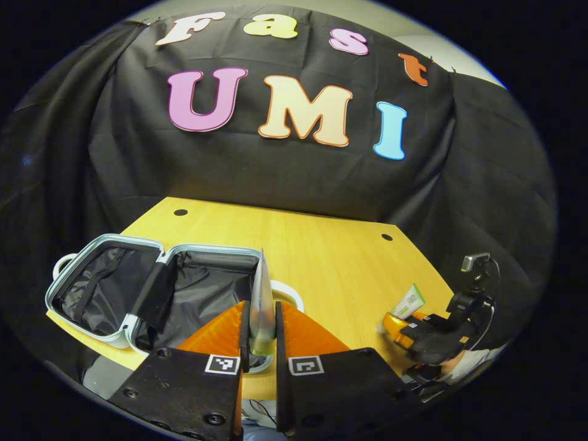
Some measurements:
| the silvery tube seen at [261, 300] ↔ pixel [400, 139] distance | 84.3 centimeters |
| far object pixel [400, 139] vs the silvery tube seen at [261, 300] | pixel [400, 139] |
| pixel [231, 230] depth estimate | 59.7 centimeters |
| camera-to-pixel [271, 159] distance | 66.1 centimeters |
| spatial distance pixel [281, 207] to pixel [304, 167] | 20.2 centimeters |
